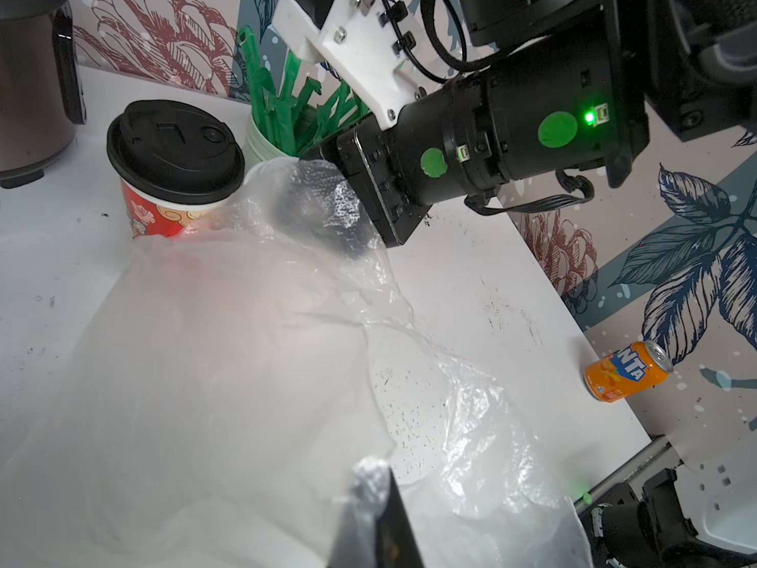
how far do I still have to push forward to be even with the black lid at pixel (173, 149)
18.6 centimetres
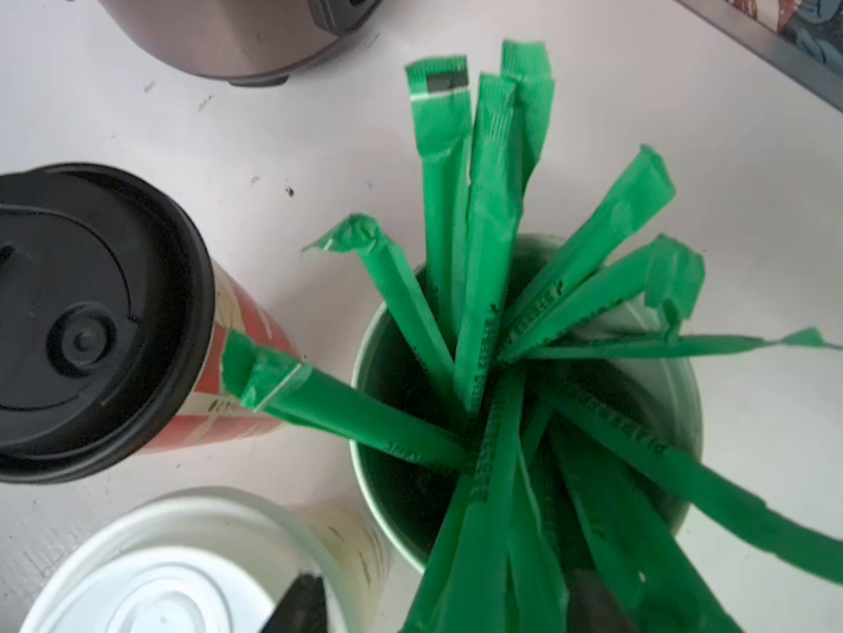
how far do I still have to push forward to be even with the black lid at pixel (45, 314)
7.2 centimetres
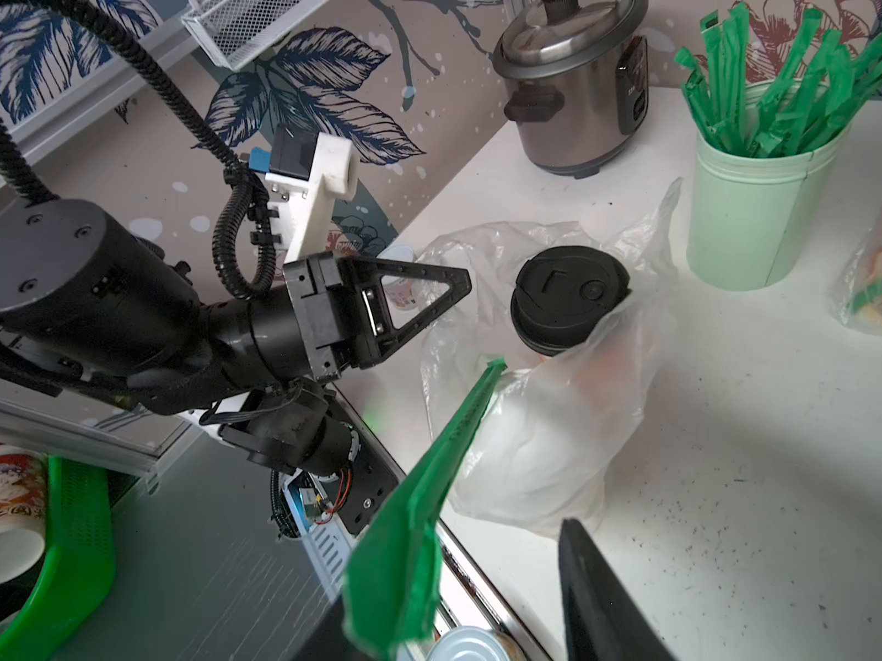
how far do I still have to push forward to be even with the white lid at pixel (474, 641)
8.8 centimetres
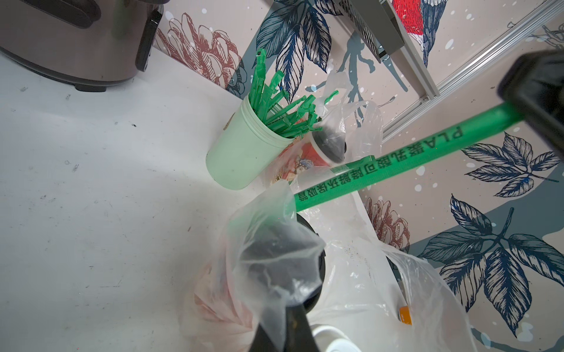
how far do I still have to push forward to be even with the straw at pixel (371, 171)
2.5 centimetres
